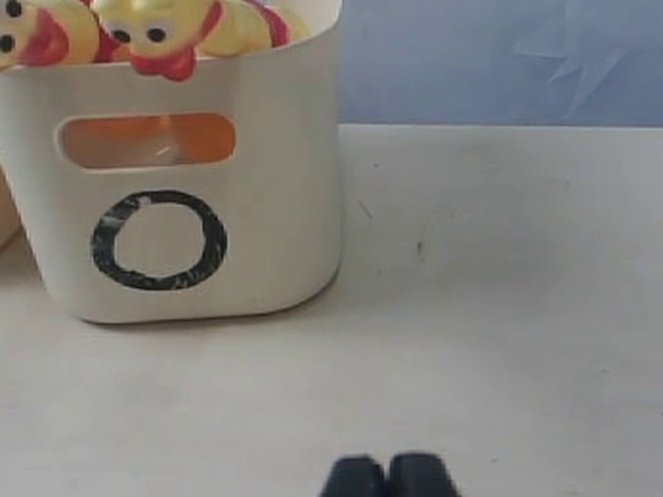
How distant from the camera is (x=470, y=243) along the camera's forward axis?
54.2 centimetres

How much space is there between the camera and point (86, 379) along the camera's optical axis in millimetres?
459

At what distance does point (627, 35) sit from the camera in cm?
74.1

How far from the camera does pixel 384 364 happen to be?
45.0 cm

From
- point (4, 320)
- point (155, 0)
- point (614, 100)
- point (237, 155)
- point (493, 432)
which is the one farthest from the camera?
point (614, 100)

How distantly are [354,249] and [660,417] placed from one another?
0.682 ft

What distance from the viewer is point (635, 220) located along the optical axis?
1.801 ft

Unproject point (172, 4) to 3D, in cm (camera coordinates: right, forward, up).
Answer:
(-5.0, 30.6, 7.7)

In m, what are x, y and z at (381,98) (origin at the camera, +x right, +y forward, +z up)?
(0.043, 0.816, 0.130)

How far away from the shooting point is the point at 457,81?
31.15 inches

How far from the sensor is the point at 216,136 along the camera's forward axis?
17.42 inches

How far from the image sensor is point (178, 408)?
1.427 feet

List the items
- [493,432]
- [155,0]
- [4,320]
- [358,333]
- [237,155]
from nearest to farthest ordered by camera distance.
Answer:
[155,0]
[493,432]
[237,155]
[358,333]
[4,320]

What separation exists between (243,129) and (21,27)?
0.456 feet

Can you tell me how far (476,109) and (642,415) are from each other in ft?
1.448

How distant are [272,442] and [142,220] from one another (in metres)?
0.126

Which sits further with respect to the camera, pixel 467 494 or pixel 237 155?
pixel 237 155

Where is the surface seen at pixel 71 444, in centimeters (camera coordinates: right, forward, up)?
(-11.3, 41.9, -8.6)

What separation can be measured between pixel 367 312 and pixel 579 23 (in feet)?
1.236

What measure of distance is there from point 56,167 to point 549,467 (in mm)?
260

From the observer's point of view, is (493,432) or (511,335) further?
(511,335)

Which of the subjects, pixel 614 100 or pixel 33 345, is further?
pixel 614 100

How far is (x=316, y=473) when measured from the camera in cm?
39.1
